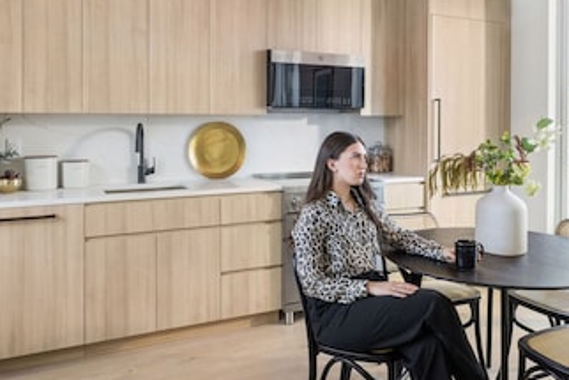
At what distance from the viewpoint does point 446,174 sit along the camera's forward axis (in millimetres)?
2763

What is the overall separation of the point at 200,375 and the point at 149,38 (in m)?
2.01

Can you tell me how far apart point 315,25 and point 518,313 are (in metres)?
2.49

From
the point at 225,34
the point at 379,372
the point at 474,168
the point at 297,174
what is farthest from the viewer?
the point at 297,174

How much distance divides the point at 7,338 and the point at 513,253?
2586 mm

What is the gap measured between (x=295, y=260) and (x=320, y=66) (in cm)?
213

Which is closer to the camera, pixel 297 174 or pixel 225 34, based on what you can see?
pixel 225 34

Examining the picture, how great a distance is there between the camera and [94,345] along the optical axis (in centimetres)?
348

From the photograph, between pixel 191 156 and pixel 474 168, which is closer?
pixel 474 168

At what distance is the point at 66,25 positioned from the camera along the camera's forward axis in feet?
11.1

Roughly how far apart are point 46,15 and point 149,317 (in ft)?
6.04

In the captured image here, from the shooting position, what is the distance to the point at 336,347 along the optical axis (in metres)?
2.20

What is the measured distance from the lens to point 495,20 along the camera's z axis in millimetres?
4378

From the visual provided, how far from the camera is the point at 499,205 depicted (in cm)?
241

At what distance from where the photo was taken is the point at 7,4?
10.6 feet

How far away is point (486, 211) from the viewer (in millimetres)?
2457

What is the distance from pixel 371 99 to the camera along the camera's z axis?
4.34 meters

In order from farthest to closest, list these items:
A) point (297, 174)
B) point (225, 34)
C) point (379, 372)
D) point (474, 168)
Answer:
1. point (297, 174)
2. point (225, 34)
3. point (379, 372)
4. point (474, 168)

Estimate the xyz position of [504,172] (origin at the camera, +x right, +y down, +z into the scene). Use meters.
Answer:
(0.94, -0.08, 2.37)

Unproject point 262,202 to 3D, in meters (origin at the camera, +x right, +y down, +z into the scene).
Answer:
(-0.13, 0.07, 3.75)

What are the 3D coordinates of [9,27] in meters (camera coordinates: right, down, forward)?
(-1.52, -0.91, 3.27)

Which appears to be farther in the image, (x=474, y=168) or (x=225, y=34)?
(x=225, y=34)

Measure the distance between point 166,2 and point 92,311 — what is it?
1897mm
